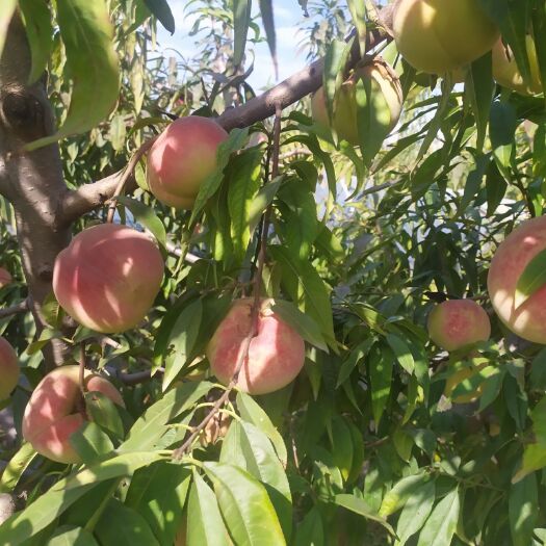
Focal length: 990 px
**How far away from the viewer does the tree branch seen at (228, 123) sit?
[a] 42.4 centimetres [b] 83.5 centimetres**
b

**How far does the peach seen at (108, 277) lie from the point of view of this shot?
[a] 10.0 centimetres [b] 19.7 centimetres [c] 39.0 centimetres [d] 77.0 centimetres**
d

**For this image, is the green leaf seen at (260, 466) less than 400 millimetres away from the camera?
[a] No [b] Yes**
a

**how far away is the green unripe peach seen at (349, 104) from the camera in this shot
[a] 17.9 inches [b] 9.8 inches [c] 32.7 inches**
c

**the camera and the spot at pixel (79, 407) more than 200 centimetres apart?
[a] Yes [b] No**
b

